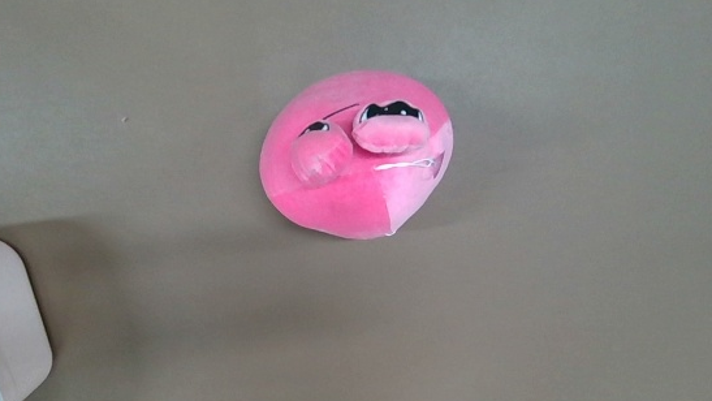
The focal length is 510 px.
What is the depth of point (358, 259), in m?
0.583
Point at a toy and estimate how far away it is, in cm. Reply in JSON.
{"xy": [354, 156], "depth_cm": 39.7}
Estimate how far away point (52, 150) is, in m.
0.563
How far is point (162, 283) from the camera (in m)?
0.600
